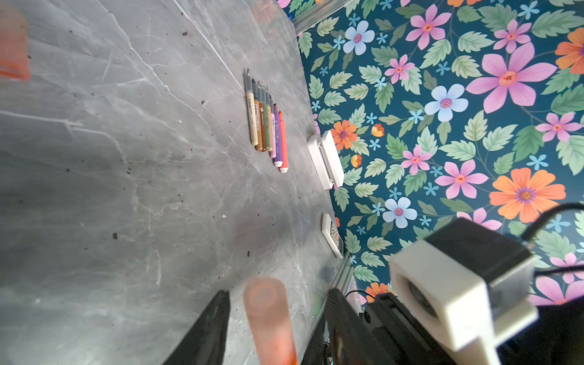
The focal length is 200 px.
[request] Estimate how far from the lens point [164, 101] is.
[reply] 20.5 cm
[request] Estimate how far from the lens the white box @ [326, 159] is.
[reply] 56.0 cm
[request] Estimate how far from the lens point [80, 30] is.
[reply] 15.5 cm
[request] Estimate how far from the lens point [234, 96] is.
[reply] 30.7 cm
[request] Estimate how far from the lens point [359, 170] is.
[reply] 65.7 cm
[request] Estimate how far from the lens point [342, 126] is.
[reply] 66.5 cm
